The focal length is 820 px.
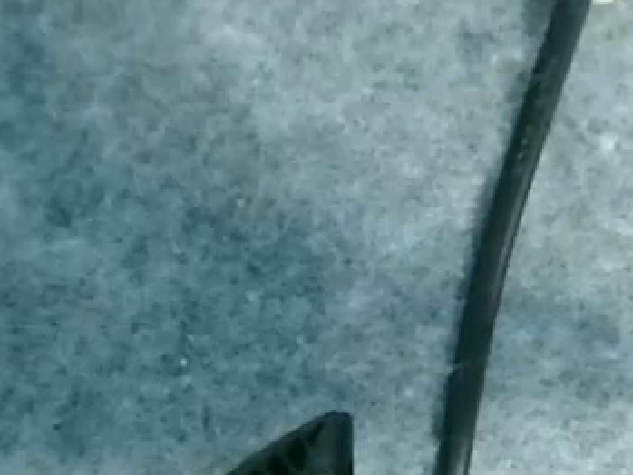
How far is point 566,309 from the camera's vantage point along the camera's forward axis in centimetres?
13.1

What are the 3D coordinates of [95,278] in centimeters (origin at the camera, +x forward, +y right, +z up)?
(13.3, -3.4, -0.7)

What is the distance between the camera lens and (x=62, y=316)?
133 mm

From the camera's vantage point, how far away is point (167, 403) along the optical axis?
0.132m

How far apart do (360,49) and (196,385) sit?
0.196 ft

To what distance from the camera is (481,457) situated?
0.131m

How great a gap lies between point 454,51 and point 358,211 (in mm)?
30

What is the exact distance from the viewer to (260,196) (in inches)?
5.25

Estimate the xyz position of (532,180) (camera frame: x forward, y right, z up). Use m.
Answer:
(0.132, 0.036, 0.010)

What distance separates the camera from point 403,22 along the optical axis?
0.134 m

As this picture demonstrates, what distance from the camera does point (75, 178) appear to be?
134 mm

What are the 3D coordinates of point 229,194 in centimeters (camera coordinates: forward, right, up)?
(13.3, -1.4, 0.7)

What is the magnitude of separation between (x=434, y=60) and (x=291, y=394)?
5.9cm

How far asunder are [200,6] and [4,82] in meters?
0.032

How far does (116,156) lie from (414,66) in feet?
0.162

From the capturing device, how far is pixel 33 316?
13.3cm

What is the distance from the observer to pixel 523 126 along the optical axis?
0.130m
